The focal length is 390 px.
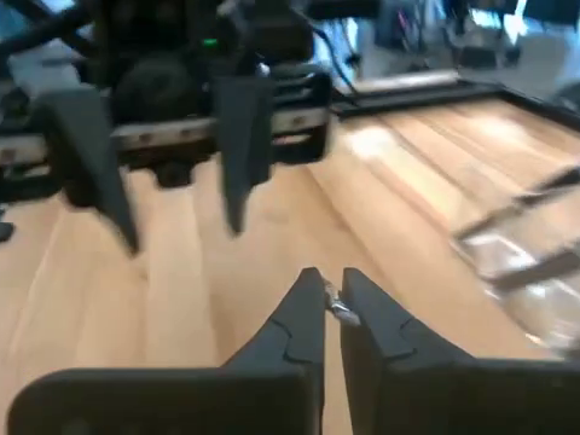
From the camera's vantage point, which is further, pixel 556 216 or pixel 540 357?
pixel 556 216

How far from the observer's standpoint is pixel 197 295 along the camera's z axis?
302 millimetres

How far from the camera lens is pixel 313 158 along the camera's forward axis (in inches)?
9.34

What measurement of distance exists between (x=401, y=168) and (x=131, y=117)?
0.346 meters

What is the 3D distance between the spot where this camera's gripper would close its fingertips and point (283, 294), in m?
0.196

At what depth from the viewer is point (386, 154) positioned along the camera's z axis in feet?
1.633

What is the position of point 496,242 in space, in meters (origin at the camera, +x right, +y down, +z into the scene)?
(0.181, 0.022, 0.344)

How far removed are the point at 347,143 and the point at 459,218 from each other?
203 mm

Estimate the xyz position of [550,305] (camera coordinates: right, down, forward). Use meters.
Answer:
(0.189, 0.063, 0.282)

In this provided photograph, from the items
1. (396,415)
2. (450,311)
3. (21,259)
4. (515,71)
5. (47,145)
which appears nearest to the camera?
(396,415)

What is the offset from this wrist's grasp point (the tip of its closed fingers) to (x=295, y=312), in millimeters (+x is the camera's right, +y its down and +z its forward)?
(-10, -1, -32)

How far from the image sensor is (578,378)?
0.036 metres

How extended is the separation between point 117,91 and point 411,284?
0.785ft

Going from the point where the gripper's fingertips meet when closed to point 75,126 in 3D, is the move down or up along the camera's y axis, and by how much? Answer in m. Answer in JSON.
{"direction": "up", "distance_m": 0.055}

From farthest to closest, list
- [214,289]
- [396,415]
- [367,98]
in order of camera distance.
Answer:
1. [367,98]
2. [214,289]
3. [396,415]

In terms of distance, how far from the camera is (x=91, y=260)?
0.341 m

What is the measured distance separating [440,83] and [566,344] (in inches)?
21.34

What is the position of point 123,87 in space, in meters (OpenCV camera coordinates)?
(-0.078, -0.061, 0.184)

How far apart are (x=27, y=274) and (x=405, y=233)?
32.9 centimetres

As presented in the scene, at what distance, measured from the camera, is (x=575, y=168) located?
0.267 m

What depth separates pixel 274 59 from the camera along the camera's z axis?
199 mm

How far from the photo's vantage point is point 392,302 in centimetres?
8.2

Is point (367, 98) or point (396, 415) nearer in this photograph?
point (396, 415)

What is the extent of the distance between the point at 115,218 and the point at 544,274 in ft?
0.904

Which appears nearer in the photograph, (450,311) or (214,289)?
(450,311)

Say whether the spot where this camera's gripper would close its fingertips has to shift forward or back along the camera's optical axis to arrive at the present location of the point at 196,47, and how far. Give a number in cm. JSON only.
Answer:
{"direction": "forward", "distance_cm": 8.6}

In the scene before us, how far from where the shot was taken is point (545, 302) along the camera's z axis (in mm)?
283
